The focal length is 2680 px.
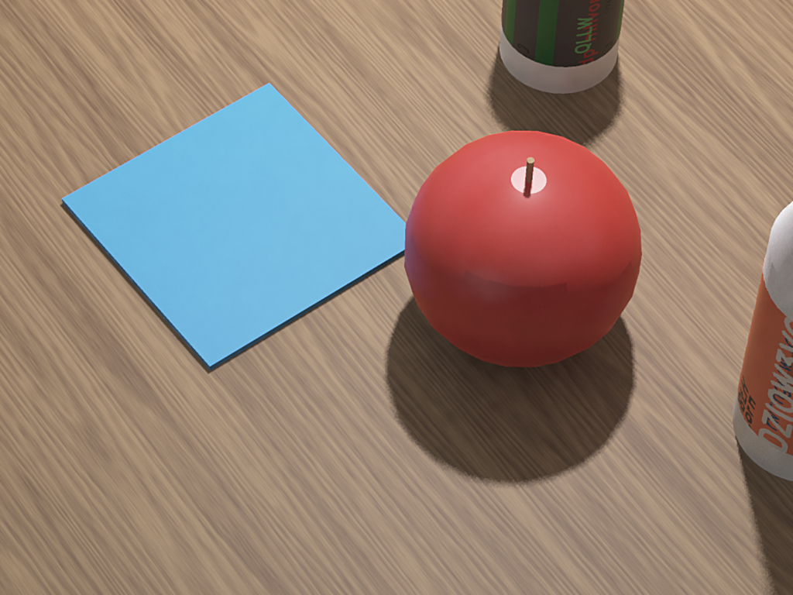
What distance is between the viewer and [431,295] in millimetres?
897

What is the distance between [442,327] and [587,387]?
60mm

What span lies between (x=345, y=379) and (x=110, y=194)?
11.7cm

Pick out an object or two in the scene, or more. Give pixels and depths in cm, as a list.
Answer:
- tile (239,225): 96.6 cm

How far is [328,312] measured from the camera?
3.106 feet

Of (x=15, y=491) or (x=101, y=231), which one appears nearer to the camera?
(x=15, y=491)

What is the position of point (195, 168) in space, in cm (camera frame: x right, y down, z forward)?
(-7.4, -4.7, 98.1)

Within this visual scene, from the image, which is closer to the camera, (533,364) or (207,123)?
(533,364)

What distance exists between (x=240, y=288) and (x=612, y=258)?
0.140 metres

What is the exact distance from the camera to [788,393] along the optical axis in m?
0.872

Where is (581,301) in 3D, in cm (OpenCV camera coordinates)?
(6.1, 0.1, 88.6)

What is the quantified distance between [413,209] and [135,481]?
0.131 meters

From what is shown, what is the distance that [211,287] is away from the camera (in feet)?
3.114

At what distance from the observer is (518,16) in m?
0.987

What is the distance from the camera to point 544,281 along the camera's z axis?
34.62 inches

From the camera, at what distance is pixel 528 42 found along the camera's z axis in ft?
3.257

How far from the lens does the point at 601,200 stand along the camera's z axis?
2.924 ft

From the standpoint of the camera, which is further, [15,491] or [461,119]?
[461,119]
